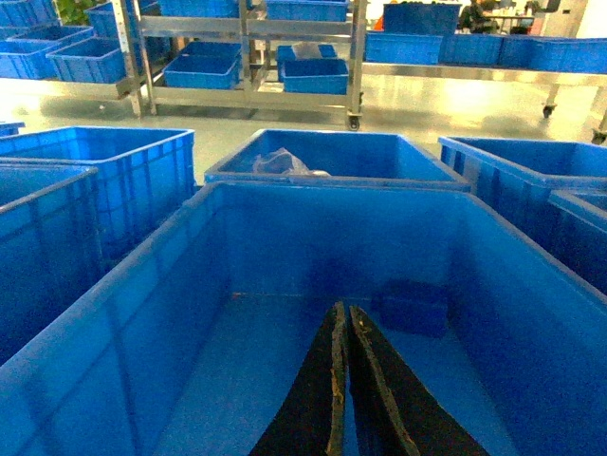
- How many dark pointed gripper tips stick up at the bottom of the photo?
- One
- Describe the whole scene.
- A large open blue bin fills the foreground, with a dark pointed gripper reaching up from the bottom edge and a small dark blue block-like shape near the bin's far right corner. More blue bins stand around and behind it, one with some clear, crumpled material at its edge. Further back, metal racks hold more blue containers above a pale floor.
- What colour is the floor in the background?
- Beige
- Need depth of the point at (x=100, y=345) from the camera.
- The point at (x=100, y=345) sits about 0.217m away.
